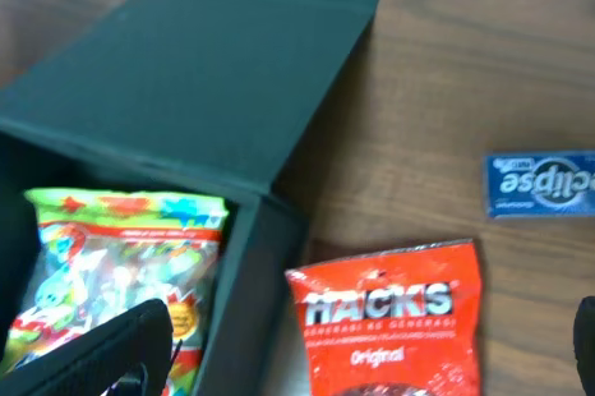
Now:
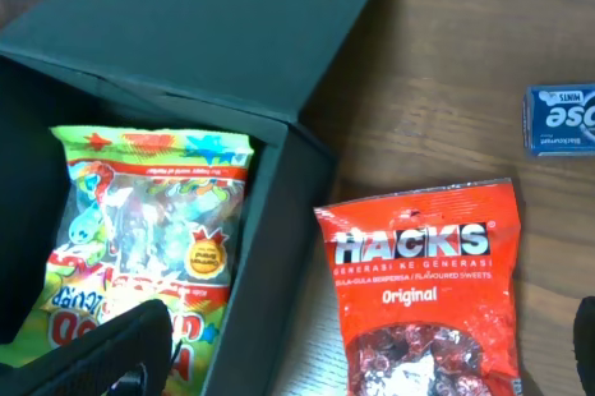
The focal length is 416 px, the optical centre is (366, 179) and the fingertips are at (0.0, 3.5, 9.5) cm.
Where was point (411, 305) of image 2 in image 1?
[379, 366]
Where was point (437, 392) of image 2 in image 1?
out of view
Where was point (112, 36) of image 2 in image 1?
[93, 107]
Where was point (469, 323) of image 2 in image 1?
[434, 383]
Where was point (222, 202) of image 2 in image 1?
[196, 264]
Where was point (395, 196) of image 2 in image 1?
[363, 257]
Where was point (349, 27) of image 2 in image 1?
[320, 102]
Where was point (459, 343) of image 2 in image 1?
out of view
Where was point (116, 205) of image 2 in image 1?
[88, 268]
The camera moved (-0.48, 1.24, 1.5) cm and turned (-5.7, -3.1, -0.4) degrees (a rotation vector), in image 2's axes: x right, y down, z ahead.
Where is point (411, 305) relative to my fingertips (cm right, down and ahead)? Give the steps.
Match in image 1: (379, 366)
Lens distortion: small
Without the rotation = (379, 366) rotated by (5.7, 3.1, 0.4) degrees = (400, 319)
Parallax in y = 319 − 305 = 14 px
Pixels from centre = 319 − 179 = 140 px
Depth = (focal length × move down − pixels from centre × move ahead) / parallax = (416 × 1.24 − 140 × 1.5) / 14 = (515.84 − 210) / 14 = 305.84 / 14 = 21.8 cm
Right of the camera = (x − centre x) × depth / focal length = (411 − 366) × 21.8 / 416 = 2.4 cm
Down from the camera = (y − centre y) × depth / focal length = (305 − 179) × 21.8 / 416 = 6.6 cm
From the fingertips = (right, down, depth) − fingertips = (2.4, 6.6, 21.8) − (0.0, 3.5, 9.5) = (2.4, 3.1, 12.3) cm
If I closed now, would that point be between the fingertips? no
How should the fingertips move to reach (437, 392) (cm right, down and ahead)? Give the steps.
Match in image 1: out of view, so can't triangulate
Depth by eye ≈ 20.9 cm
Right of the camera = (x − centre x) × depth / focal length = (437 − 366) × 20.9 / 416 = 3.6 cm
Down from the camera = (y − centre y) × depth / focal length = (392 − 179) × 20.9 / 416 = 10.7 cm
From the fingertips = (right, down, depth) − fingertips = (3.6, 10.7, 20.9) − (0.0, 3.5, 9.5) = (3.6, 7.2, 11.4) cm
If I closed now, would that point be between the fingertips? no
